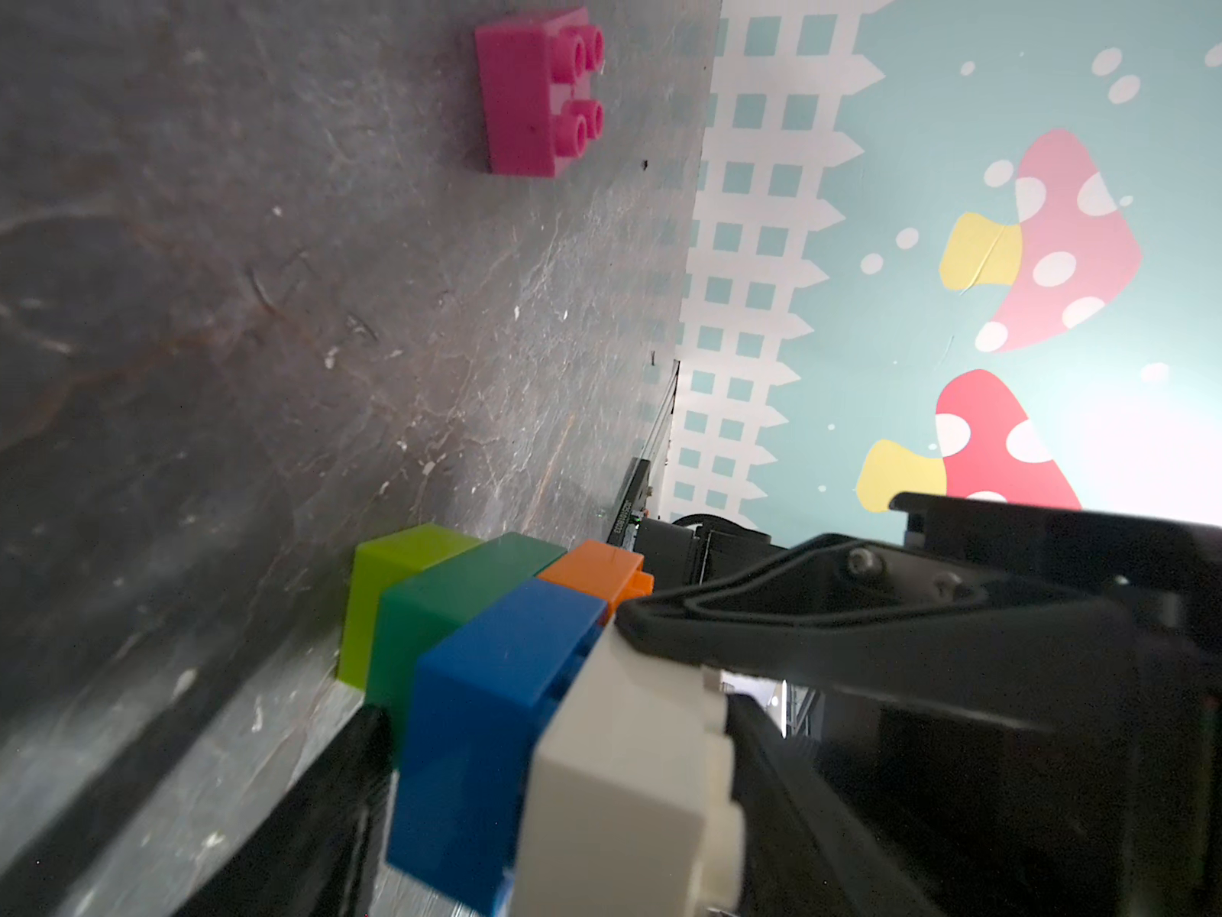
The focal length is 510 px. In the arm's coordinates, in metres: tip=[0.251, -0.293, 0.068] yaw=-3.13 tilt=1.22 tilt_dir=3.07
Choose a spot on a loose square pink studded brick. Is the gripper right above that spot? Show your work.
Loose square pink studded brick: at (536, 86)
Going straight down, the gripper lands at: (389, 676)
Offset right in the image ≈ 0.092 m
Offset up in the image ≈ 0.098 m
Image right, in the arm's axes = (cos(yaw), sin(yaw)) = (cos(-3.13), sin(-3.13)) = (-1.000, -0.012)
Image up, in the arm's axes = (-sin(yaw), cos(yaw)) = (0.012, -1.000)
Move = offset right × image right + offset up × image up = 0.092 × (-1.000, -0.012) + 0.098 × (0.012, -1.000) = (-0.091, -0.099) m
Goal = tip + move = (0.251, -0.293) + (-0.091, -0.099) = (0.160, -0.392) m
Distance to move = √((-0.091)² + (-0.099)²) = 0.134 m
Lined up (within 0.02 m)? 0.134 ≥ 0.02, so no
